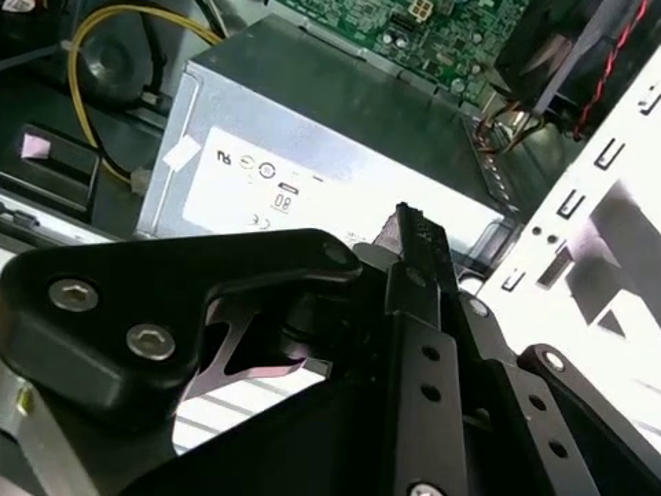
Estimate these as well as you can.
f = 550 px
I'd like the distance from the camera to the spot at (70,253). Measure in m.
0.085 m

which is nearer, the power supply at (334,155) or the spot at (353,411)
the spot at (353,411)

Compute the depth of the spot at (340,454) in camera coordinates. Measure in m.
0.074 m

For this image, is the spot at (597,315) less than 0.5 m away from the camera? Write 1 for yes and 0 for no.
1

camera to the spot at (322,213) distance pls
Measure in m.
0.223 m

